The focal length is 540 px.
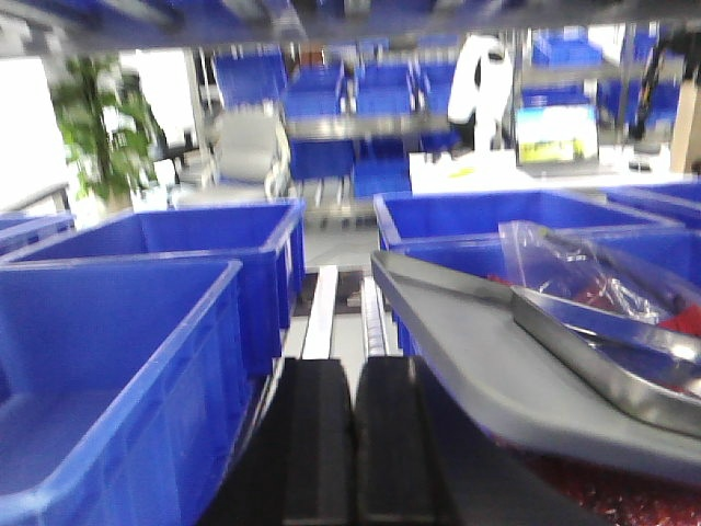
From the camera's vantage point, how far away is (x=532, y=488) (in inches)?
3.08

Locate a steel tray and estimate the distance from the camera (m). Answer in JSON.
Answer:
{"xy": [597, 357], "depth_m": 0.325}

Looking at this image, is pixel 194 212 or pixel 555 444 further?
pixel 194 212

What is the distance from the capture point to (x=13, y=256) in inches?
26.82

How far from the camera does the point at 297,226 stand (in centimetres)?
92.5

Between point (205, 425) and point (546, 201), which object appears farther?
point (546, 201)

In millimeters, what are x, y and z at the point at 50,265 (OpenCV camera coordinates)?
(-354, 24, 645)

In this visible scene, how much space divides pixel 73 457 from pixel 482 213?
0.852 metres

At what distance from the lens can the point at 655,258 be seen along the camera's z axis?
0.737 meters

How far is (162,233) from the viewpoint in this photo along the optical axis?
102.7cm

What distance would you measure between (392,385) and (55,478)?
8.73 inches

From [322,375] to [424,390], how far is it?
21 millimetres

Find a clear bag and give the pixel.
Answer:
(582, 269)

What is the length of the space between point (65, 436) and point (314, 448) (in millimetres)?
617

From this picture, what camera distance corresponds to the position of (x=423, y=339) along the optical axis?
1.126 ft

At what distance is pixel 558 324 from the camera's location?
377 millimetres

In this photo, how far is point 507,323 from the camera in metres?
0.430

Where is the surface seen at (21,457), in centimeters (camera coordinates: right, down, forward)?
(-34.6, 22.3, 57.3)

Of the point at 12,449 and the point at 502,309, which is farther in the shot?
the point at 12,449

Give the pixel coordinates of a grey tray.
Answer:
[459,340]
